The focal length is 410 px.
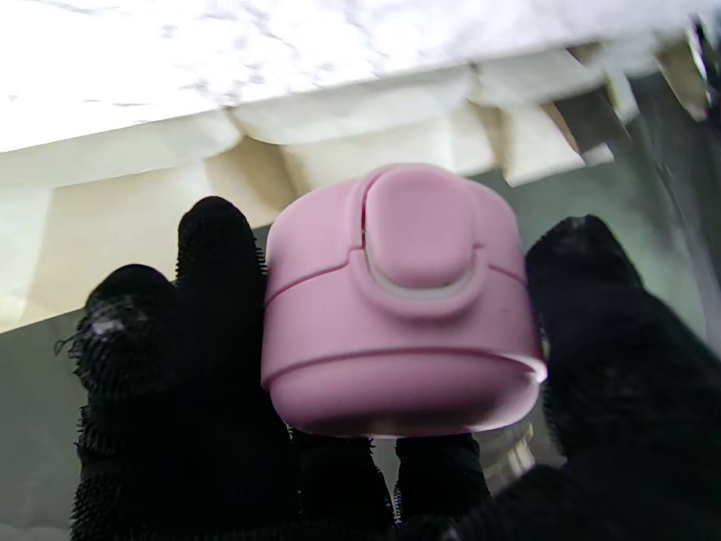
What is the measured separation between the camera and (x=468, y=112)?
78.3 centimetres

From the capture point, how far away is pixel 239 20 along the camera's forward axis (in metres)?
0.301

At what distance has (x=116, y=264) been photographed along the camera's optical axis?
492 millimetres

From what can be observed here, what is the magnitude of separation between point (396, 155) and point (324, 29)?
1.210 ft

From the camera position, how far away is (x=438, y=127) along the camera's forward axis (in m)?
0.748

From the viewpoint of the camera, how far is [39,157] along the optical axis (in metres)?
0.431

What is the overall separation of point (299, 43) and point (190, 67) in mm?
97

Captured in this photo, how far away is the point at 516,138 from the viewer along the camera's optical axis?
32.20 inches

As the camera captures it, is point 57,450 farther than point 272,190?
No

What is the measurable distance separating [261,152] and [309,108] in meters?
0.096

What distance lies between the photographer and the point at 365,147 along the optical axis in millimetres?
688

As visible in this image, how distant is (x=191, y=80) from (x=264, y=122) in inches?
9.31

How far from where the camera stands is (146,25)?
0.267 meters

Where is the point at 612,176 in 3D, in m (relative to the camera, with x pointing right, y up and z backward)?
(0.575, 0.215, -0.969)

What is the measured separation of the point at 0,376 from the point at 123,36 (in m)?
0.390

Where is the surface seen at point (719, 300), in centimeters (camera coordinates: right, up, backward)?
(94.0, -8.0, -111.2)

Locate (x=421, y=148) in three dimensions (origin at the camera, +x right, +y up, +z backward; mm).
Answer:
(107, 215, -735)

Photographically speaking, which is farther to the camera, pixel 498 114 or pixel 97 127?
pixel 498 114

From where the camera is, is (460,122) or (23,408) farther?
(460,122)

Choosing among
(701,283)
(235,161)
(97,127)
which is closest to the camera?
(97,127)

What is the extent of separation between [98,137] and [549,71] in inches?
32.98

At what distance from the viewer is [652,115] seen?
41.18 inches

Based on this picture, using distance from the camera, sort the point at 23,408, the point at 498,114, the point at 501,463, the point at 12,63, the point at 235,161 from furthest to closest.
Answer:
the point at 498,114 > the point at 501,463 > the point at 235,161 > the point at 23,408 > the point at 12,63
